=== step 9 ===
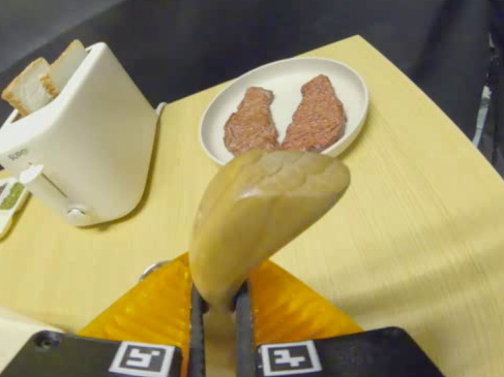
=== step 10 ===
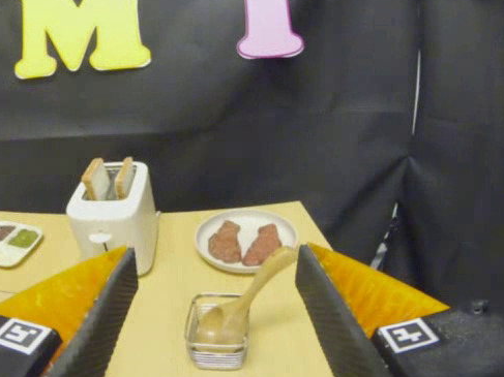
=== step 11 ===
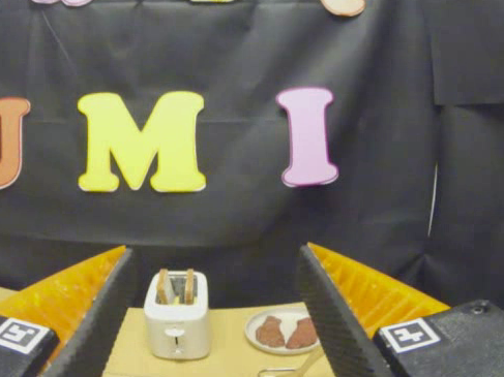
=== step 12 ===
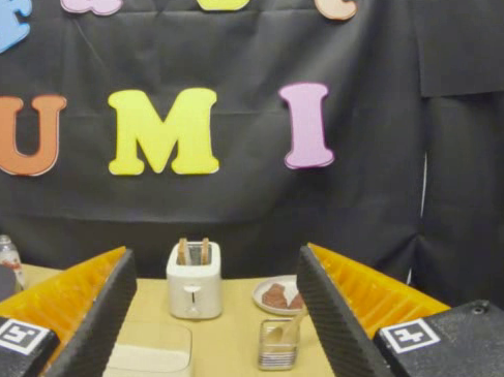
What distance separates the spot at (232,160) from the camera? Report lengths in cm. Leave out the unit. 113.2
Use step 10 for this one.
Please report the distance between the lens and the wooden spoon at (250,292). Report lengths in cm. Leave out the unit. 42.2
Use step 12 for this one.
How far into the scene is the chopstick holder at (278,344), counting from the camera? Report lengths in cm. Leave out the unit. 60.4
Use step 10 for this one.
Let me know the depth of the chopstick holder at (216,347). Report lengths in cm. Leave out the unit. 39.1
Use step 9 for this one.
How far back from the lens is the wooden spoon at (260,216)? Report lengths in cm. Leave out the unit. 8.2
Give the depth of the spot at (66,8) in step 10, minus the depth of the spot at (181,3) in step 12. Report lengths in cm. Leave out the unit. -35.3
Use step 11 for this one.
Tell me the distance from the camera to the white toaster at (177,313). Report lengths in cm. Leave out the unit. 62.3
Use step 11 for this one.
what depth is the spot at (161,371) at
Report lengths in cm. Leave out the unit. 60.7
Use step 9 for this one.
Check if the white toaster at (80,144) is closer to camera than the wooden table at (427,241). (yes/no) no
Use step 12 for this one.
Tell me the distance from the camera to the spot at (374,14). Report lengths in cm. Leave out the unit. 106.8
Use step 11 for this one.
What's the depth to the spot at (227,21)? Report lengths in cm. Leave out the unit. 87.9
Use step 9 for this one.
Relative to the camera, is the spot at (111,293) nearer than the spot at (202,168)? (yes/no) yes
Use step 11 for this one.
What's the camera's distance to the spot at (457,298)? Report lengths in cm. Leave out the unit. 94.4
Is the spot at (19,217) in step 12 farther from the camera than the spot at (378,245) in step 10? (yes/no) no
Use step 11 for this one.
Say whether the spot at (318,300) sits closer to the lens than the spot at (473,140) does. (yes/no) yes
